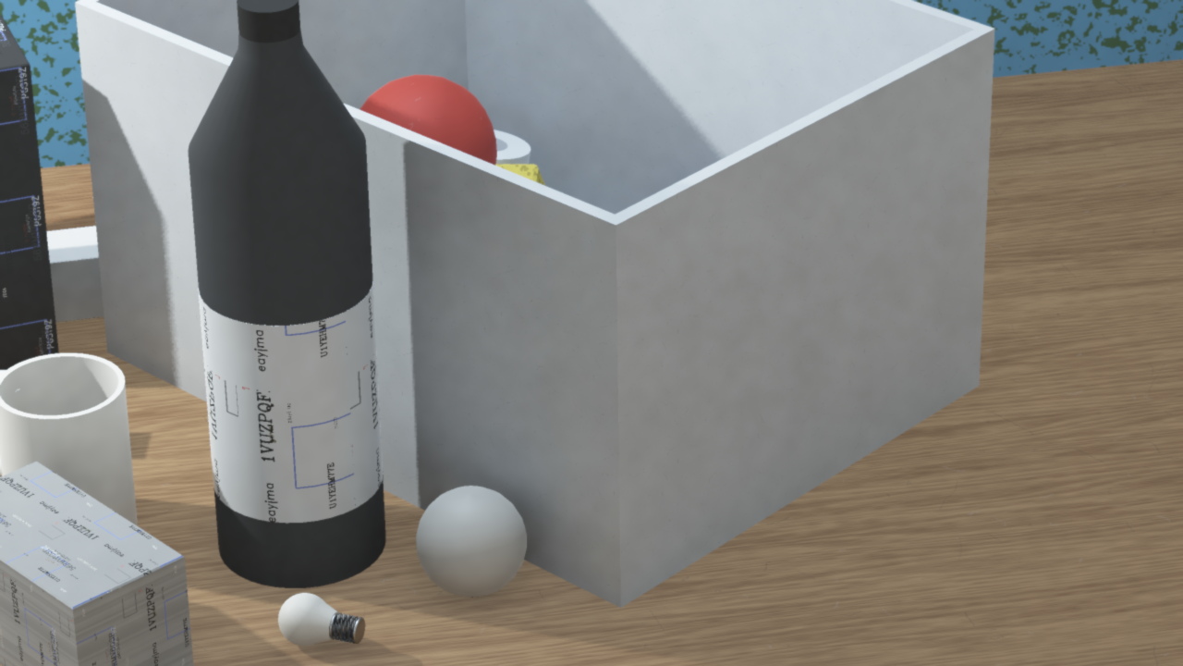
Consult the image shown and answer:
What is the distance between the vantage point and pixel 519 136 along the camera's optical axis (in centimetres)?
220.6

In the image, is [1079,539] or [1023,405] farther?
[1023,405]

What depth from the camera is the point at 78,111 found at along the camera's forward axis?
253.9 cm

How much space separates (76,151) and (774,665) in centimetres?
93.9

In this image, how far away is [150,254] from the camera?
2007 millimetres

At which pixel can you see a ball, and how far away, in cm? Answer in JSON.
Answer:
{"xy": [471, 541], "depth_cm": 181.0}

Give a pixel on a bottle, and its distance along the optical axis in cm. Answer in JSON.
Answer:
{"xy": [287, 314], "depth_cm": 177.6}

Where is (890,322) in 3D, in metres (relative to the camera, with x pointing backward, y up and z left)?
(-1.936, 0.006, -0.161)

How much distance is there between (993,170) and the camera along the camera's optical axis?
225.9cm

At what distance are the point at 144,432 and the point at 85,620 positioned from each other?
28.0cm

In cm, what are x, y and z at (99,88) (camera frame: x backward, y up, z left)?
(-198.0, 13.5, 27.1)

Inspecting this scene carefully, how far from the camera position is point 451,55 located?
86.64 inches

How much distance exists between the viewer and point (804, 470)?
192.0cm

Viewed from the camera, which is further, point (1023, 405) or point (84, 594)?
point (1023, 405)

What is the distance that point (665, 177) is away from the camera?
2128 mm

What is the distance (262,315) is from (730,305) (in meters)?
0.237

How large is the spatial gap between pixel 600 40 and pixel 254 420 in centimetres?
42.0

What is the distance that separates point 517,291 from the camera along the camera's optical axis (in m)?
1.797

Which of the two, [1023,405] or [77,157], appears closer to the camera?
[1023,405]
